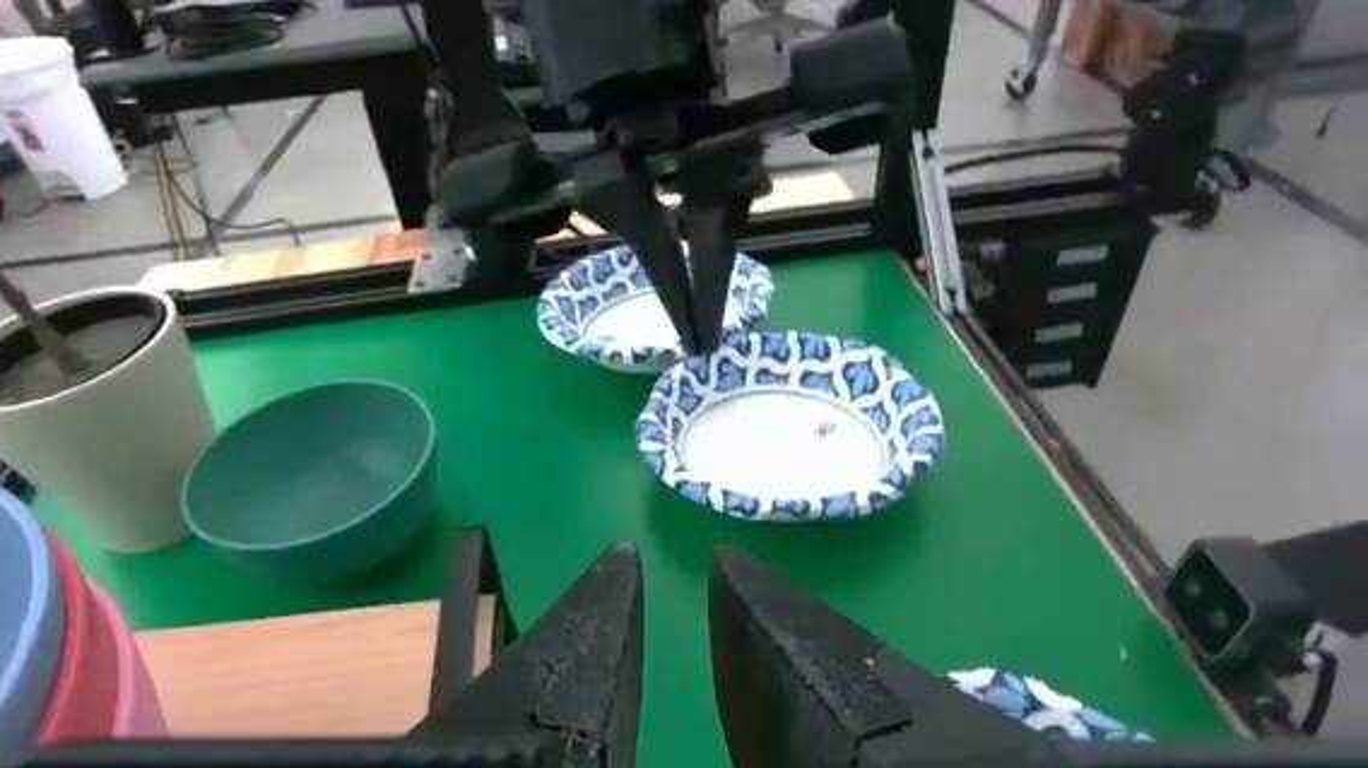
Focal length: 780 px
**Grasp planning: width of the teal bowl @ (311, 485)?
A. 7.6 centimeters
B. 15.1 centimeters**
B

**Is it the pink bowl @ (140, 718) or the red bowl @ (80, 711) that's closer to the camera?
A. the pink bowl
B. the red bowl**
B

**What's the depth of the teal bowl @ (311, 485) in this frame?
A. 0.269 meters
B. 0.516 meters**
B

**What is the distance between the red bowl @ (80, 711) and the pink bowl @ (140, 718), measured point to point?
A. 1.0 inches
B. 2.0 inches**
A

